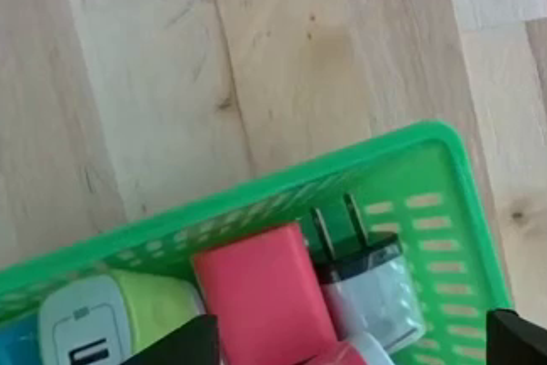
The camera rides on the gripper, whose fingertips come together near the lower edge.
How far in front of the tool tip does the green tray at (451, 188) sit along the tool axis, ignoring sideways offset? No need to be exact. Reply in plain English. 2 in along the approach axis.
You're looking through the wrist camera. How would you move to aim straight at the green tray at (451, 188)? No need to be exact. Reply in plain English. Correction is 1 in to the right and 1 in up.
